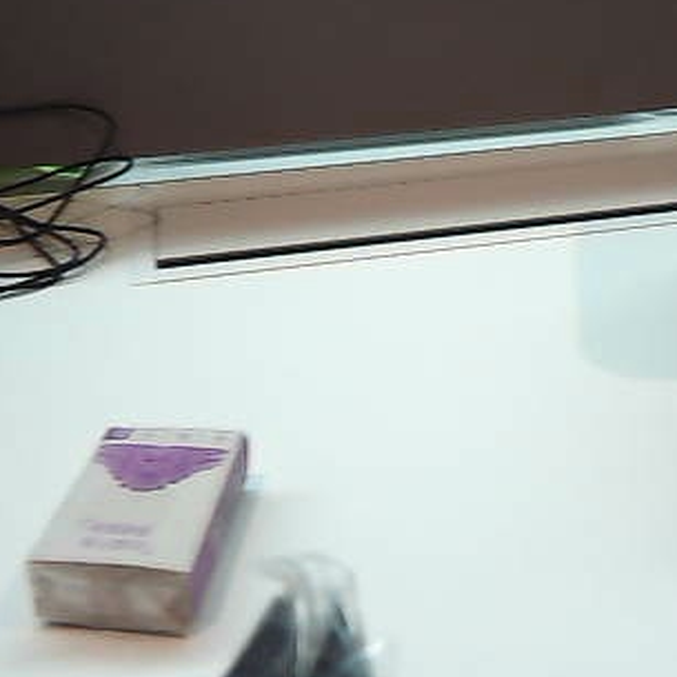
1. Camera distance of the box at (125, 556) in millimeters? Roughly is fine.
323 millimetres
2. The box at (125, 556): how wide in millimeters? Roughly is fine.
56 millimetres
